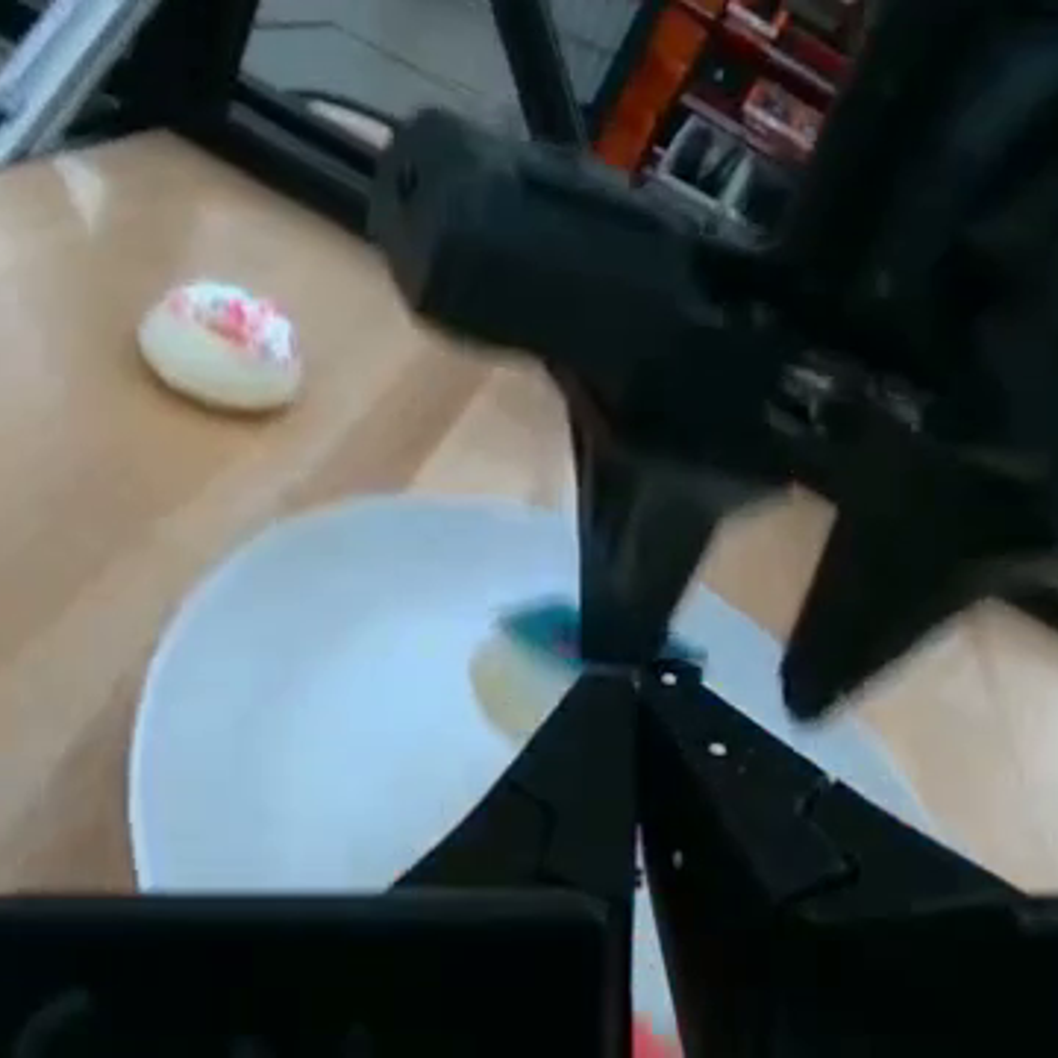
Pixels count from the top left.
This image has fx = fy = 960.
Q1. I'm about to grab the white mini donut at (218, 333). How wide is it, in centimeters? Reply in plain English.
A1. The real width of the white mini donut at (218, 333) is roughly 4.8 centimeters.

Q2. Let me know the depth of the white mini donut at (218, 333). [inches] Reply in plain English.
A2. The estimated depth of the white mini donut at (218, 333) from the camera is 11.4 inches.

